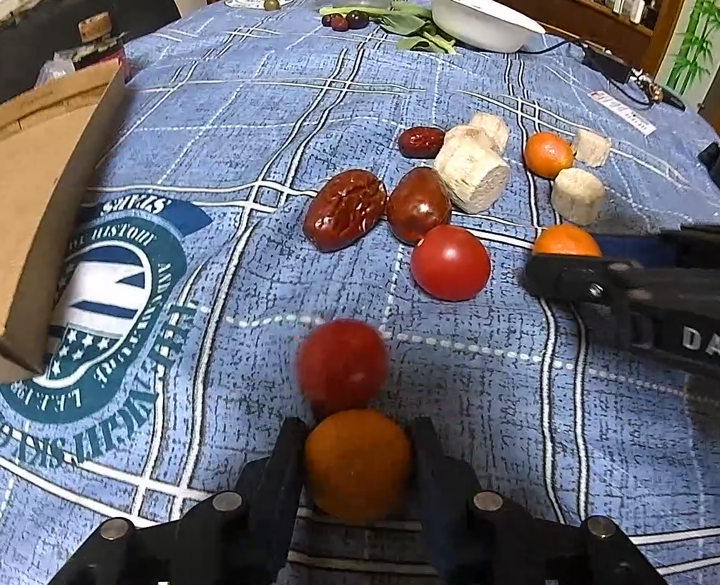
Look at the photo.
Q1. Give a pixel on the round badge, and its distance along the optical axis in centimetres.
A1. 107,320, 14.4 cm

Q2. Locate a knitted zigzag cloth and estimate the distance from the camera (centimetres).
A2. I can't tell, because I don't see any knitted zigzag cloth.

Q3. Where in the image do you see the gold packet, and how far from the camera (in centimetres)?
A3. I don't see the gold packet anywhere in the frame.

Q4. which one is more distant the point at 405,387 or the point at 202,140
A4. I think the point at 202,140.

